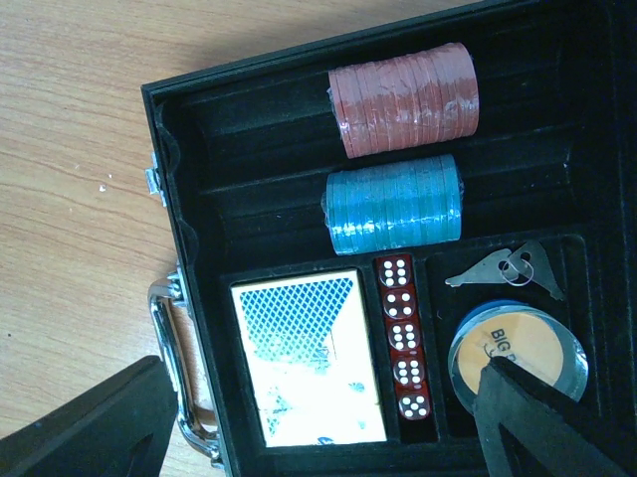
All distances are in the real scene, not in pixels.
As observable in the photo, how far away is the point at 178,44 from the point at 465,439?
0.827 ft

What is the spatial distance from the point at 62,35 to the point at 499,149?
24.2cm

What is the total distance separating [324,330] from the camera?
0.626 ft

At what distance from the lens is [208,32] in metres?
0.20

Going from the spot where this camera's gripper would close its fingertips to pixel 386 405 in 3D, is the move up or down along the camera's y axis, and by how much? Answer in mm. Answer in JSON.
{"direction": "down", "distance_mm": 53}

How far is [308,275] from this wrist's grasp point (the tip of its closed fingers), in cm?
9.5

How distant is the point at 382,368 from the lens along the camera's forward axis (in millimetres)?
199

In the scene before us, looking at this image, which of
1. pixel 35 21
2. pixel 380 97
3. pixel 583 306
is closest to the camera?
pixel 380 97

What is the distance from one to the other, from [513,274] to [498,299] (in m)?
0.01

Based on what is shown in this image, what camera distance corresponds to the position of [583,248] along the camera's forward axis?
170mm

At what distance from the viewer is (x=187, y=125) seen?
0.619 ft

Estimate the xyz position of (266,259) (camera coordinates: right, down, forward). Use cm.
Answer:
(-2.7, 1.1, 19.6)

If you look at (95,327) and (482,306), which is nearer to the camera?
(482,306)

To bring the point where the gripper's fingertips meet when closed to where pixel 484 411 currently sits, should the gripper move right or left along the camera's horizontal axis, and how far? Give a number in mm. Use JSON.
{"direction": "right", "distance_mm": 37}

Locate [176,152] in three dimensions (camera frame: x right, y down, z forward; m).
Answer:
(-0.066, -0.040, 0.180)

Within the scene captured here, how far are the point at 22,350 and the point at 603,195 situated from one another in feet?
1.12

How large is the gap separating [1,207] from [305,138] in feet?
0.66

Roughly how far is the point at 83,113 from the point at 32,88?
0.04 m

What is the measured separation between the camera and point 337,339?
0.19m

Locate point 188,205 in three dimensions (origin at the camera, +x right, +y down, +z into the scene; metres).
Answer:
(-0.061, -0.015, 0.183)

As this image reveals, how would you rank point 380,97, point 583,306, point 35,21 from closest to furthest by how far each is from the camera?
point 380,97 → point 583,306 → point 35,21

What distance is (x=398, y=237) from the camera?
16.5 cm

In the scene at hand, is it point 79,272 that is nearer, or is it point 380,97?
point 380,97

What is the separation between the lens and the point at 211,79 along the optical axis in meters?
0.17

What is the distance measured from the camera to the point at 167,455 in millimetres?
250

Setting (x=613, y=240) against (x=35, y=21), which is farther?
(x=35, y=21)

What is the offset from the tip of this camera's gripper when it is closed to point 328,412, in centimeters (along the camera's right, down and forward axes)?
(0.4, 5.5, 10.3)
